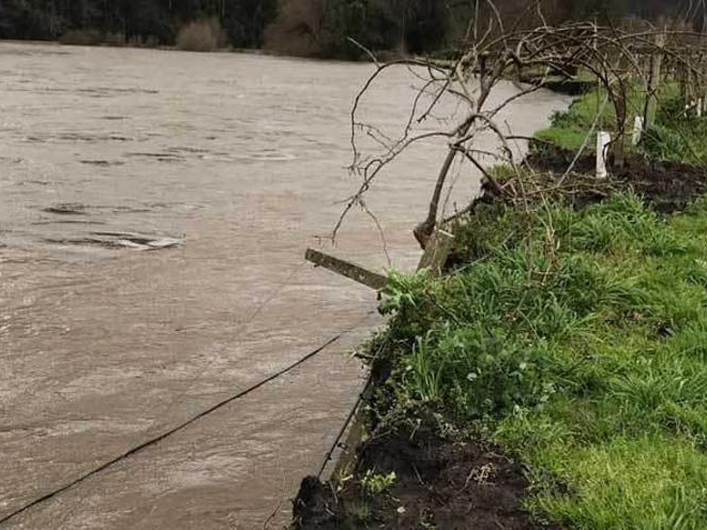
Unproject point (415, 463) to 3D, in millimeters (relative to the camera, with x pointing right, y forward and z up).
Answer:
(253, 3908, -816)

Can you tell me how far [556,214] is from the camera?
7476mm

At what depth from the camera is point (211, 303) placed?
296 inches

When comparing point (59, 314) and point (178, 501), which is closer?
point (178, 501)

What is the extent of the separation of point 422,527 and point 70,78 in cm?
3344

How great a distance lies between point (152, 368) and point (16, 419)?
1.04 m

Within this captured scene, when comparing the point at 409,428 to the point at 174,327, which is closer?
the point at 409,428

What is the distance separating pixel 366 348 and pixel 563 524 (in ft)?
7.22

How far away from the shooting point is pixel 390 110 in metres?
25.0

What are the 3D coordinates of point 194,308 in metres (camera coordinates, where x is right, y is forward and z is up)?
(-1.24, 7.37, -0.34)

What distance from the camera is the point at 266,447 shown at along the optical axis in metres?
5.10

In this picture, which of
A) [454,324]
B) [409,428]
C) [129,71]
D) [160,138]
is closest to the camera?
[409,428]

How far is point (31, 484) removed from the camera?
4.57 metres

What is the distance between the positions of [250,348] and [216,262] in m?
2.40

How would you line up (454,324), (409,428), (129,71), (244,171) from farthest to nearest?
(129,71), (244,171), (454,324), (409,428)

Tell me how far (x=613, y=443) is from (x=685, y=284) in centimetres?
249

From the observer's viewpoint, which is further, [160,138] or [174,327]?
[160,138]

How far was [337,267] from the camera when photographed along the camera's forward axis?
6.57 metres

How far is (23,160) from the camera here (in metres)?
14.1

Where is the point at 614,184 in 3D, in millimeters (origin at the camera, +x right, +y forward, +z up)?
(2465, 9036, 760)

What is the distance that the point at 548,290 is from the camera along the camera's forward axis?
5775 mm

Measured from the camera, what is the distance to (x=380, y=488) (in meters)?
3.64

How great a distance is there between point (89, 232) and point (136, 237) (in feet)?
1.74
